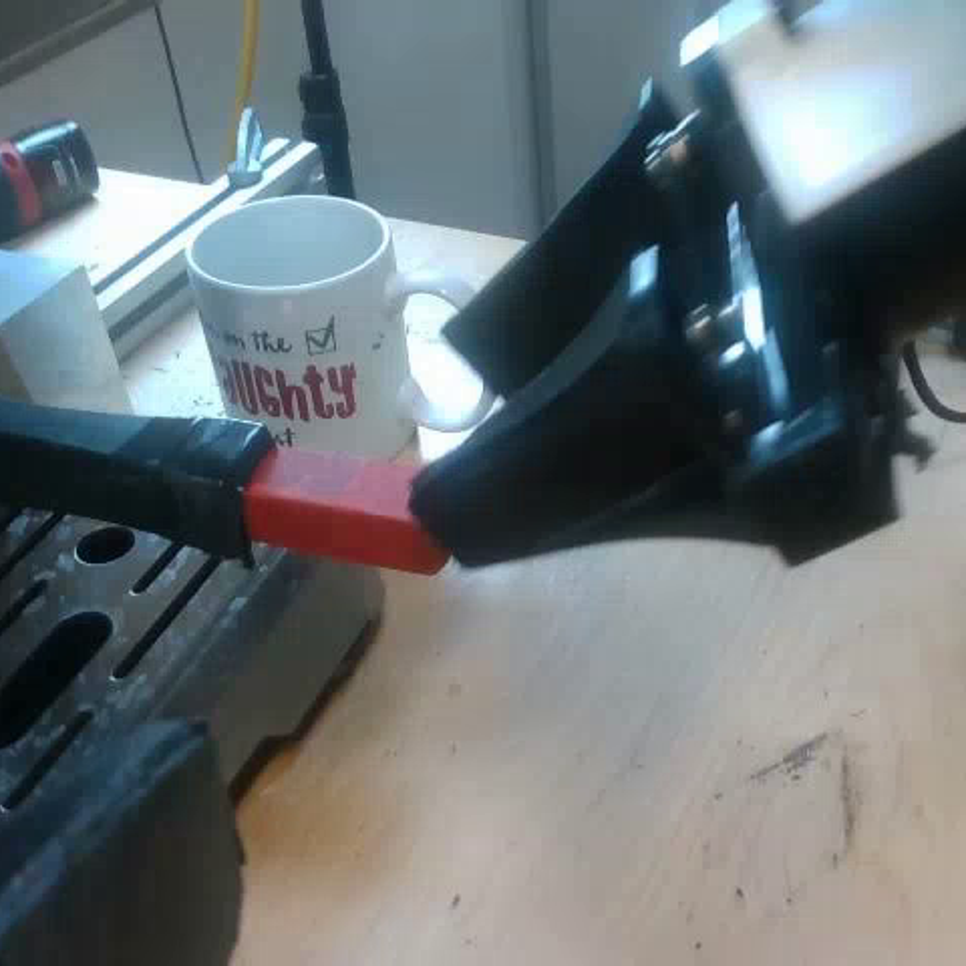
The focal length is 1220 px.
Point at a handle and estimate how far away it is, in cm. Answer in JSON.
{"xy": [107, 463], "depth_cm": 28.3}
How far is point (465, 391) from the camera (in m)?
0.57
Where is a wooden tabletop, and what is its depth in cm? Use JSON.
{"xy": [751, 685], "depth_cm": 43.2}
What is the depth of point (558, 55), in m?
1.21
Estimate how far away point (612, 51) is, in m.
1.20
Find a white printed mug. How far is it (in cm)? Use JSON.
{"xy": [308, 323], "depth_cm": 47.1}
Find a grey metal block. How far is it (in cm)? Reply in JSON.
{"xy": [27, 323], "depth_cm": 47.7}
